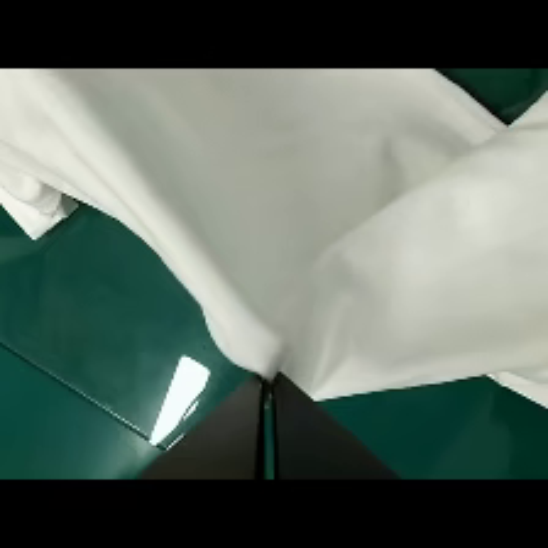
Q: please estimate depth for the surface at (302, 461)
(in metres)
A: ~0.113 metres.
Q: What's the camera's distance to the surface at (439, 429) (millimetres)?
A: ~319 millimetres.
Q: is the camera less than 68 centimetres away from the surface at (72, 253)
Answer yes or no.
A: Yes.
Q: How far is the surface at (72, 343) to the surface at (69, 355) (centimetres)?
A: ~1.2 centimetres.
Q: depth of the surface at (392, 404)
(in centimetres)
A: ~32.6 centimetres.
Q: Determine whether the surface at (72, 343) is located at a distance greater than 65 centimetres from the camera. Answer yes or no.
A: No.
